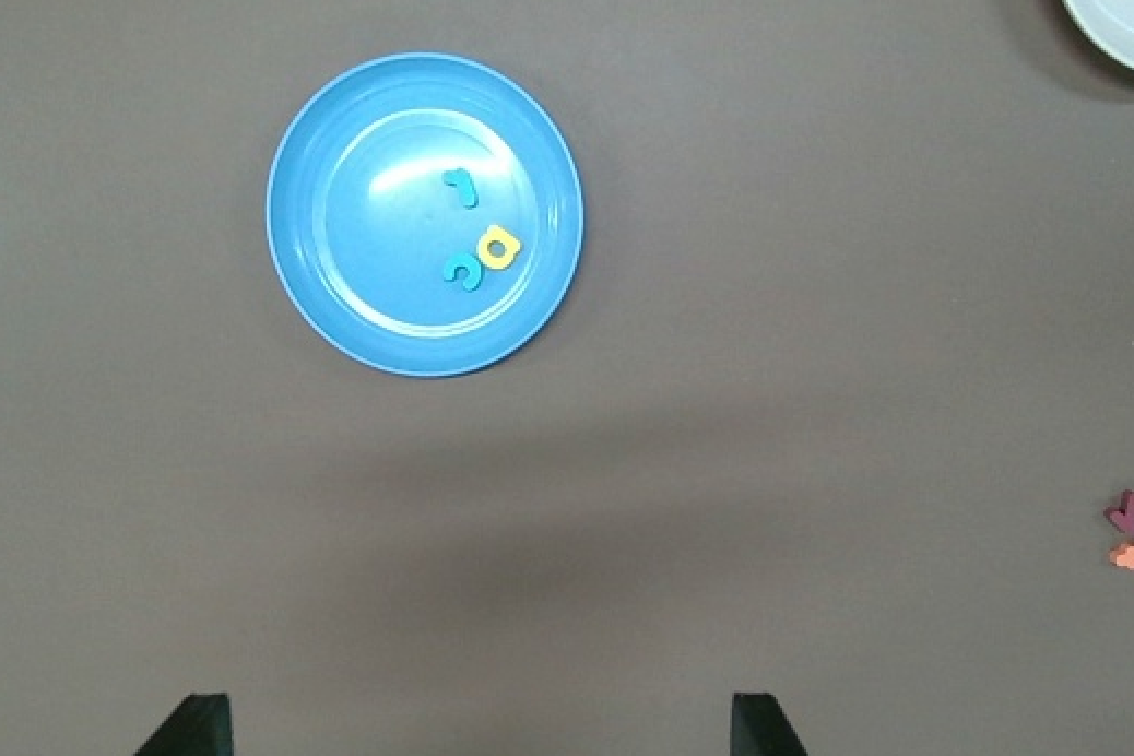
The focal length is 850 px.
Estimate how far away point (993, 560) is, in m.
0.58
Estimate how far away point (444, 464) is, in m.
0.58
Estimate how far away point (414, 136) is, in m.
0.53
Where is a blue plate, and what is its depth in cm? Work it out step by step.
Pixel: (427, 206)
Opposite edges: (424, 55), (424, 374)
Size in pixels = 374 − 55 = 319 px
Real size ≈ 19.7 cm
Depth = focal length × real size ÷ size in pixels = 850 × 19.7 ÷ 319 = 52.5 cm
